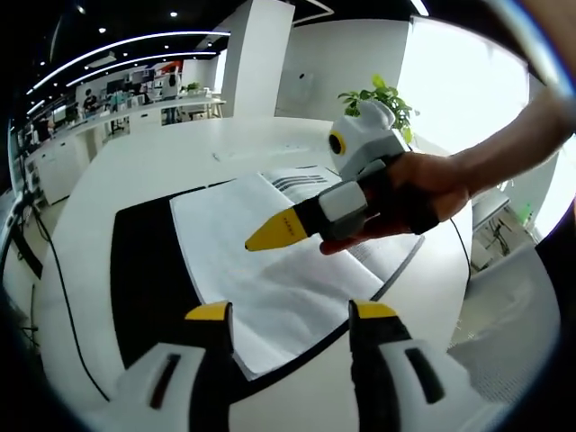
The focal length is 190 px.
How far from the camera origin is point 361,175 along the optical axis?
0.15m

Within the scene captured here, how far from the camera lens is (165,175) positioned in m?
0.34

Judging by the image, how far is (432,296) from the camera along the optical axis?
0.20 metres

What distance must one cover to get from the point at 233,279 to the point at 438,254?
35.6cm

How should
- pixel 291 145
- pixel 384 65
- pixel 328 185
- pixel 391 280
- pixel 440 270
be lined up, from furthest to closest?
pixel 384 65 → pixel 291 145 → pixel 328 185 → pixel 440 270 → pixel 391 280

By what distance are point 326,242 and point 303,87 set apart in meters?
3.43

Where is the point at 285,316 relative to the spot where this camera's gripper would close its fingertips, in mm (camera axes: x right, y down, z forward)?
(-8, 38, 49)

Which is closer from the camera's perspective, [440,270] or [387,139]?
[387,139]

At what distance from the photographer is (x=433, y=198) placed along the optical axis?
0.14 m

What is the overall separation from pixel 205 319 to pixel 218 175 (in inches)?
13.13

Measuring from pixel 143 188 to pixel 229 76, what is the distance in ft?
9.32

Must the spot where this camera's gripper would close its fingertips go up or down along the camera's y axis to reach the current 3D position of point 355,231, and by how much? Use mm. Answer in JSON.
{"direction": "up", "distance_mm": 45}

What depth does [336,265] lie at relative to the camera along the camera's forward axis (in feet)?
0.73

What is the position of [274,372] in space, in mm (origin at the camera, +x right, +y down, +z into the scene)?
(-14, 133, 120)

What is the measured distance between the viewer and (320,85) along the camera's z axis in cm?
254.6

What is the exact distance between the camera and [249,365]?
12.0cm

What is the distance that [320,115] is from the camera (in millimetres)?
2795

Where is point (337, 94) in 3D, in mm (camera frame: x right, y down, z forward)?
(725, -1870, 2420)

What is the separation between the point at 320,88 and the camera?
8.465 ft

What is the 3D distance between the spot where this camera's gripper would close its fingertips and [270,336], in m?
0.06

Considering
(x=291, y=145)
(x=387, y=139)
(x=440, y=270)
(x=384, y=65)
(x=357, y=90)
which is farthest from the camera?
(x=357, y=90)

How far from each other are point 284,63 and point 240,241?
3.97 metres

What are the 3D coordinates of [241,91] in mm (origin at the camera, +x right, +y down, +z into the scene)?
(-704, -1791, 2244)

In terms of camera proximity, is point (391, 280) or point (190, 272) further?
point (391, 280)

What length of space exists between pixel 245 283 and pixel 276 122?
35.92 inches

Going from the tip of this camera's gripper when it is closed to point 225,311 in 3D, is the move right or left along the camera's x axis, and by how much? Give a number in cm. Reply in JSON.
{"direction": "left", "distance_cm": 3.9}
